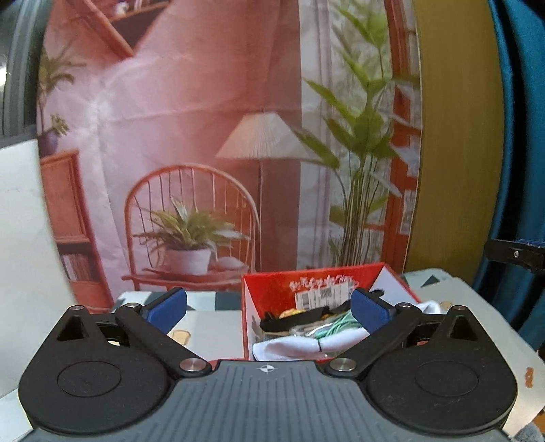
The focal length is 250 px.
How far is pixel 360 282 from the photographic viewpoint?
1.694 ft

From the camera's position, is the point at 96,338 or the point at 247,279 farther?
the point at 247,279

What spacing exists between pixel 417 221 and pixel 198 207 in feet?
2.29

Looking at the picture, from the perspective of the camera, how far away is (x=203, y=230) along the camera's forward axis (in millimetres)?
721

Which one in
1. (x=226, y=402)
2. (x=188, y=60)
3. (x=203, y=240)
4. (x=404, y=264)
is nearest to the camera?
(x=226, y=402)

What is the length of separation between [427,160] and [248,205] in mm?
580

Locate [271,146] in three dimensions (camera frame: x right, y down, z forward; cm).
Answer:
(0.8, -21.7, 64.8)

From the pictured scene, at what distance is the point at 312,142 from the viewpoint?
0.65 metres

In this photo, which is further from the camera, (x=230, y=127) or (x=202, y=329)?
(x=230, y=127)

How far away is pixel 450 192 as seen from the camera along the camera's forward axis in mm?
656

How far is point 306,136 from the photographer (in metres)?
0.64

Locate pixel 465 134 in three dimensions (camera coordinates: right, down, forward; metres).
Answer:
(0.606, -0.290, 0.567)

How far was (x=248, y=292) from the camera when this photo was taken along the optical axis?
48.7cm

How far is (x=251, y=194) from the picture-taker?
695mm

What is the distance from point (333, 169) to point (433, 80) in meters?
0.46

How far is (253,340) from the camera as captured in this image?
1.185 feet

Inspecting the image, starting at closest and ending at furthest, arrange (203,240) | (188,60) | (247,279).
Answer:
(247,279), (188,60), (203,240)

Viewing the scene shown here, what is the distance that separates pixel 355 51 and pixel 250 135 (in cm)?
39.3

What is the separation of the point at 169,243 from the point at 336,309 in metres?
0.54

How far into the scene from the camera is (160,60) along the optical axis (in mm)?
530

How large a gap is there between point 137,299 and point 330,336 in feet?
1.69

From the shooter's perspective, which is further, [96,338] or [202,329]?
[202,329]

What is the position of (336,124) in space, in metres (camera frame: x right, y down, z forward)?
(0.185, -0.284, 0.636)
